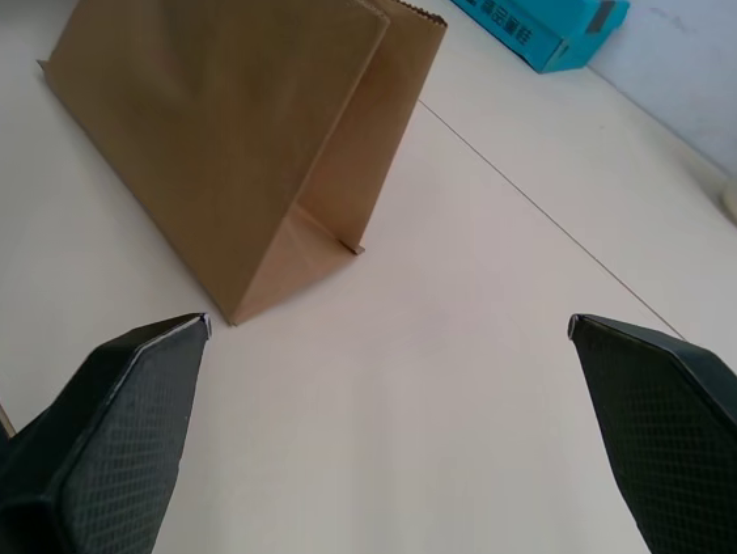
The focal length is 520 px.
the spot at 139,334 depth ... 8.0 centimetres.
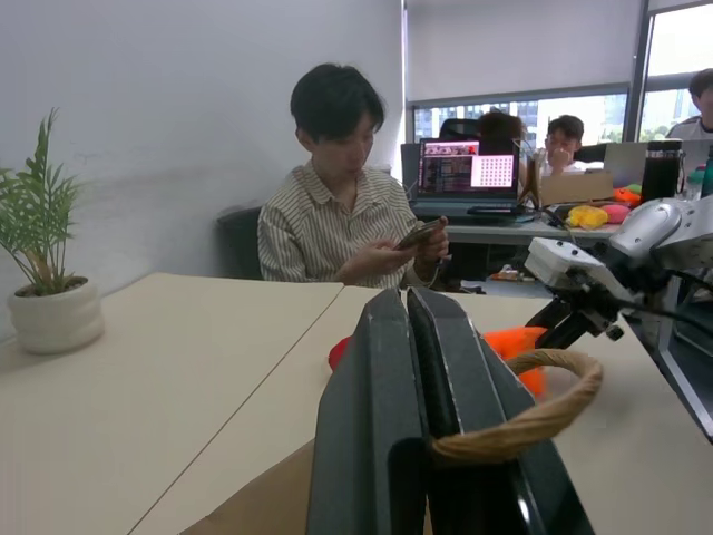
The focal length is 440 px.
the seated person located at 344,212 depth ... 104.8 centimetres.
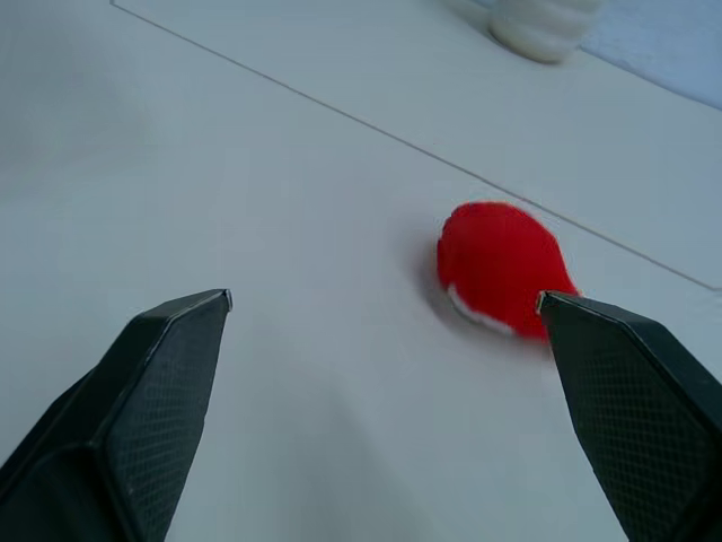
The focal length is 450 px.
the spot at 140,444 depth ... 6.1 centimetres.
